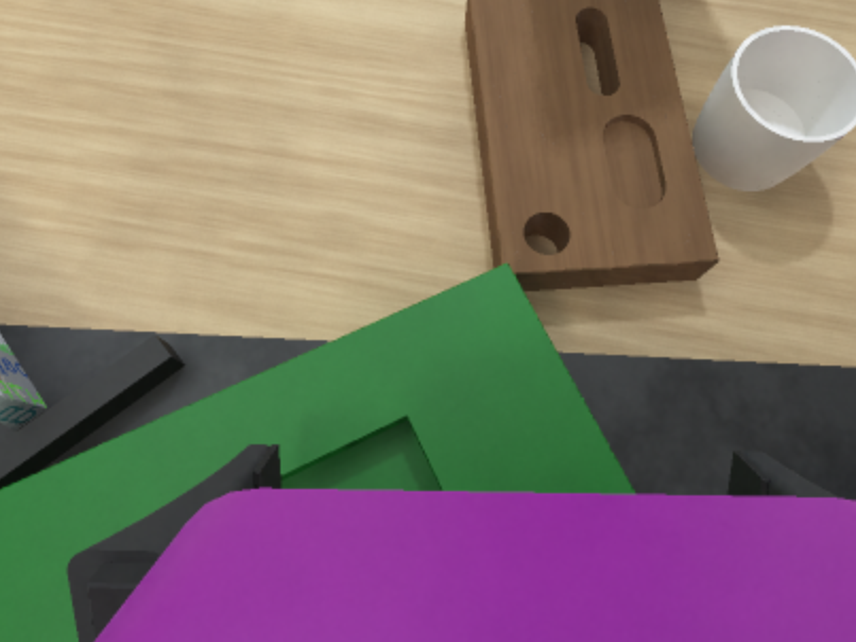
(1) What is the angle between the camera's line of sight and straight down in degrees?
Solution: 18 deg
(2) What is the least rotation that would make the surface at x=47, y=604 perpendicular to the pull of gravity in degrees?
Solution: 0 deg
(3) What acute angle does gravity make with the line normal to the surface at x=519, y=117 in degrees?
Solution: 0 deg
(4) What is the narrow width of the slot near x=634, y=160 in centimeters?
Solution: 2 cm
